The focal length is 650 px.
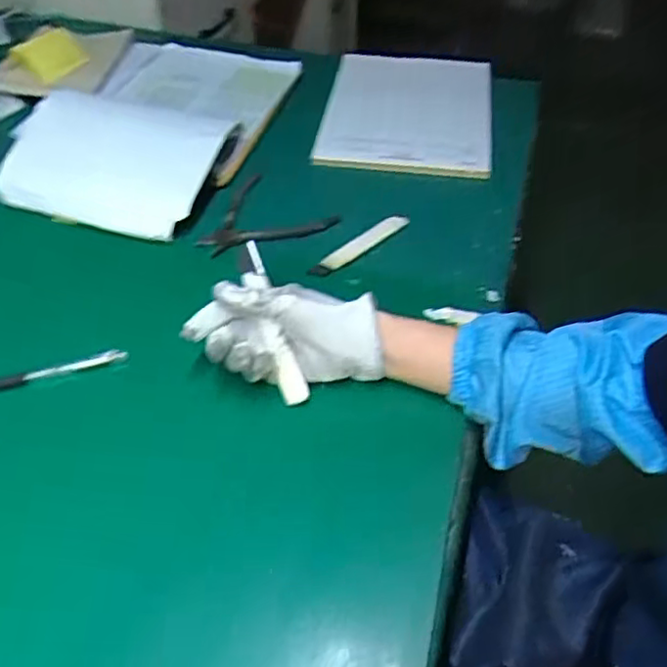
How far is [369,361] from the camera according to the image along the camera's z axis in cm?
51.5

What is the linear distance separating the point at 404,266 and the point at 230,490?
27.5 centimetres

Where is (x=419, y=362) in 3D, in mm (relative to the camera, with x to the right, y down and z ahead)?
(68, 23, 510)

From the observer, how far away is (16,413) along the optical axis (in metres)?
0.526

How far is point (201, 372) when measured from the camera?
520 mm

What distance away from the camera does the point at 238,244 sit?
2.127 feet

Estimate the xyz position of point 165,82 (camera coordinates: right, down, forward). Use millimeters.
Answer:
(-219, -327, 842)

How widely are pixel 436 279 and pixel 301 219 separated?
0.501 ft

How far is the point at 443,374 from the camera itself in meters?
0.509

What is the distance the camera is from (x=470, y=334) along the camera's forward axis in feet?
1.620

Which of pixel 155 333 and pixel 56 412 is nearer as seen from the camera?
pixel 56 412

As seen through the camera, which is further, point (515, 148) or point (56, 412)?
point (515, 148)

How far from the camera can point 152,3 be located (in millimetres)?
1106

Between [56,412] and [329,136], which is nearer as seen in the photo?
[56,412]

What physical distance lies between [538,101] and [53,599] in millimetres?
763

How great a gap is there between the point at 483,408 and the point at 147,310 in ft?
1.362

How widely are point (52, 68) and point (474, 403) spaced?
0.782 m

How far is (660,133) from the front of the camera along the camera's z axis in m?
0.908

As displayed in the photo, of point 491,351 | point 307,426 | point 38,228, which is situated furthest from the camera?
point 38,228

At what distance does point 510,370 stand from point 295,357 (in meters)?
0.167

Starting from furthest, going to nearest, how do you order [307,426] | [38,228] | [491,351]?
[38,228] → [307,426] → [491,351]

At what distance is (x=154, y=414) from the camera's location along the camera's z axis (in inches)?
20.31

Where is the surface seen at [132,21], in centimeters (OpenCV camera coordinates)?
(-38.6, -60.1, 124.1)
